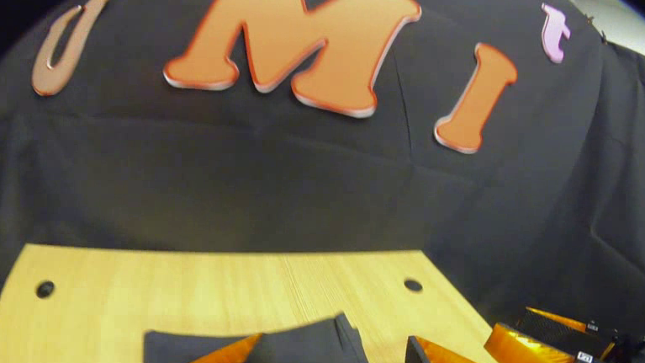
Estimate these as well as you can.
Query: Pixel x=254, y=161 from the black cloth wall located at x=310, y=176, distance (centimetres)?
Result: About 10.9 centimetres
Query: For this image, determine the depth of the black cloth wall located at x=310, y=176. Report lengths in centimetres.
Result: About 50.1 centimetres
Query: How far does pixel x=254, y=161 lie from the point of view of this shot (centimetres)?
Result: About 46.7 centimetres
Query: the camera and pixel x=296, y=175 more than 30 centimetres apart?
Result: Yes
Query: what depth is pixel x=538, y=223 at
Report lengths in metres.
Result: About 0.525 metres
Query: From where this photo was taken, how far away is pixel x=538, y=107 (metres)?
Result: About 0.446 metres
